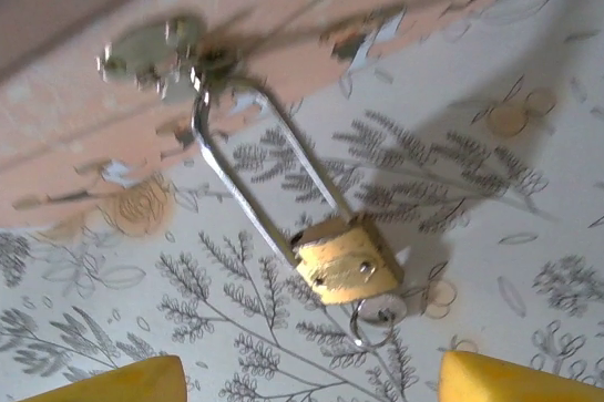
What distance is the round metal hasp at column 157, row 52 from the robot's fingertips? approx 7.6 cm
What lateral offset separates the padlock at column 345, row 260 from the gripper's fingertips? About 1.1 cm to the right.
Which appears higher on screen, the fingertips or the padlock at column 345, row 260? In the photo, the padlock at column 345, row 260 appears higher than the fingertips.
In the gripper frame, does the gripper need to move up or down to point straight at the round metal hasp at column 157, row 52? For pointing at the round metal hasp at column 157, row 52, the required vertical shift in the tool frame is up.
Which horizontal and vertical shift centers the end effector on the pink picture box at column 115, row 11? Shift 3.5 cm to the left and 7.1 cm up.
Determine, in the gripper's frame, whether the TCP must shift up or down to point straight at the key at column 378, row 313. In the end effector's frame, pointing straight at the key at column 378, row 313 requires the gripper to move down.
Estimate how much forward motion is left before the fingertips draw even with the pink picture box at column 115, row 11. Close to 1.6 cm.
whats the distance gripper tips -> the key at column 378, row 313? Around 6.0 cm, I'd say.
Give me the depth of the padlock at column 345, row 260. About 13.0 cm from the camera.
